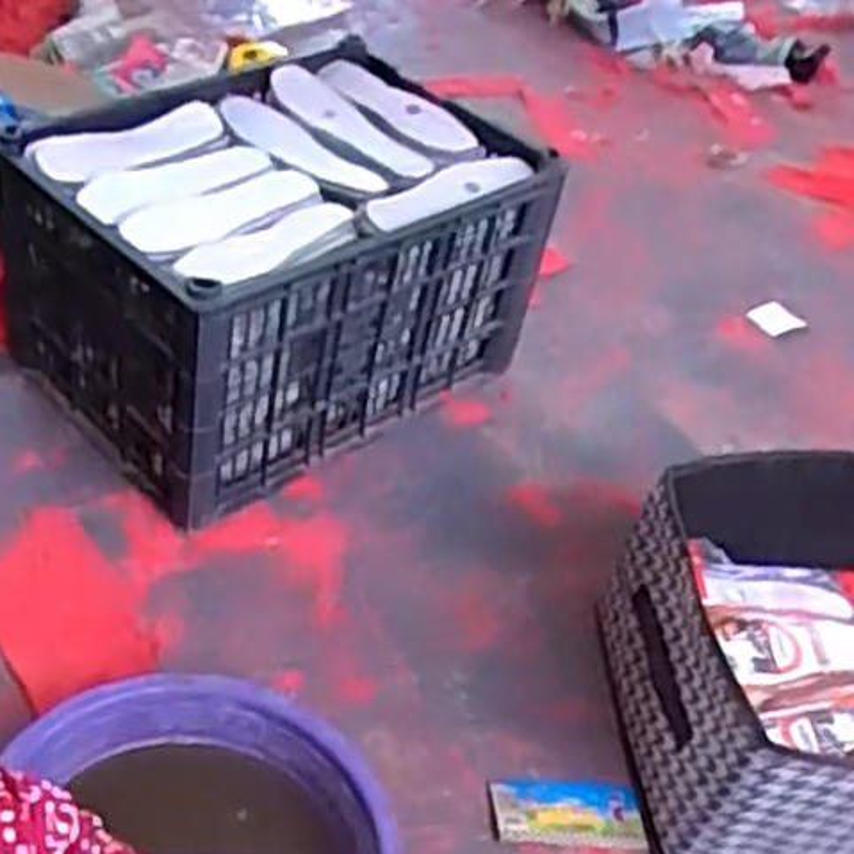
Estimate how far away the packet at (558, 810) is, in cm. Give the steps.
Opposite edges: (491, 810), (640, 817)
Real size ≈ 12.1 cm
Apparent size = √((640 - 491)² + (817 - 810)²) = 149 px
Focal length ≈ 1150 px
Depth = focal length · real size / apparent size = 1150 · 12.1 / 149 = 93.4 cm
